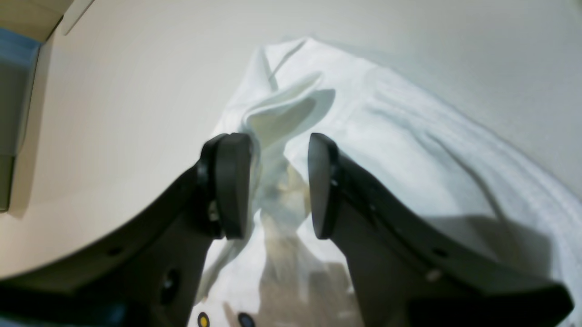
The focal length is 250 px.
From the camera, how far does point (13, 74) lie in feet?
1.500

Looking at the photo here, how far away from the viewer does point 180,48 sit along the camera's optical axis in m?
0.248

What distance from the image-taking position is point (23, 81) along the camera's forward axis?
0.468 m

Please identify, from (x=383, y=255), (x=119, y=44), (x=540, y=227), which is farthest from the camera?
(x=119, y=44)

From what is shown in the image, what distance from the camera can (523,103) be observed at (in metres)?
0.110

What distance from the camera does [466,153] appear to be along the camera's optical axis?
117 millimetres

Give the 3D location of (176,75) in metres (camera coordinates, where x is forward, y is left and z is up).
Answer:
(0.243, 0.111, 0.086)

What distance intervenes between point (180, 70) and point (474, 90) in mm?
236

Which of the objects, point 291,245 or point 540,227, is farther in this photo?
point 291,245

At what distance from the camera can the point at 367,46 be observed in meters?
0.149

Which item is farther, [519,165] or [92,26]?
[92,26]

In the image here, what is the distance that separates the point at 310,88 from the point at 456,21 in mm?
82

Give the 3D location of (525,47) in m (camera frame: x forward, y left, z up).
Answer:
(0.112, -0.108, 0.053)

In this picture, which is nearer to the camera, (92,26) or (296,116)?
(296,116)

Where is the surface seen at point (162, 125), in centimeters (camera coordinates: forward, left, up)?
(24.2, 12.5, 3.8)

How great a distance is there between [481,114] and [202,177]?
12.8 cm

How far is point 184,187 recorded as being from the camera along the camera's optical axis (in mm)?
82

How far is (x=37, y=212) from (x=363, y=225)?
1.611 feet

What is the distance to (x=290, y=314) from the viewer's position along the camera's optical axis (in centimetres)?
14.4

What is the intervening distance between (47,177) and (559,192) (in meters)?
0.533

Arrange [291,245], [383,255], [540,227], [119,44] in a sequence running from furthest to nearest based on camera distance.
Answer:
[119,44]
[291,245]
[540,227]
[383,255]

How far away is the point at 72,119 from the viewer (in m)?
0.348

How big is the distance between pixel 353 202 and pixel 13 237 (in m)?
0.578
